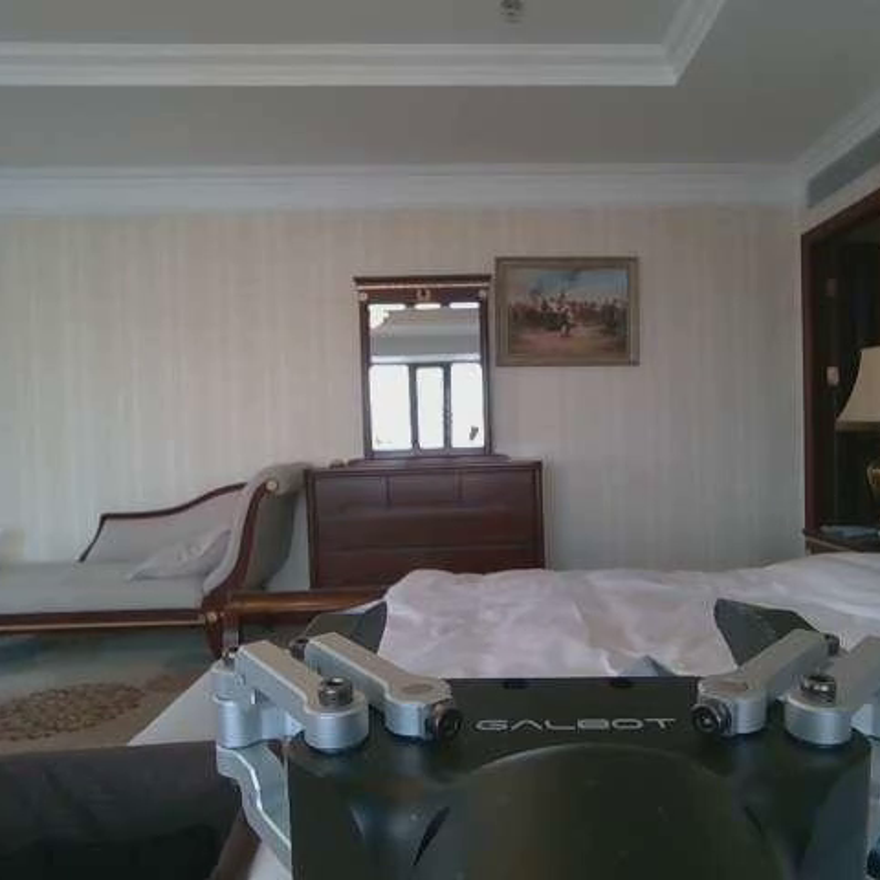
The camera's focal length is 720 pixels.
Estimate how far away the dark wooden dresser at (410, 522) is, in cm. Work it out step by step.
Actual size ≈ 114.5 cm
Opposite edges: (308, 527), (541, 517)
Apparent size = √((541 − 308)² + (527 − 517)²) = 233 px
Distance from the camera = focal length × actual size ÷ apparent size = 720 × 114.5 ÷ 233 = 353.8 cm
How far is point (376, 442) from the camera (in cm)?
398.5
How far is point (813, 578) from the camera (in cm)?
185.5
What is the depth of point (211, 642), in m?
3.27
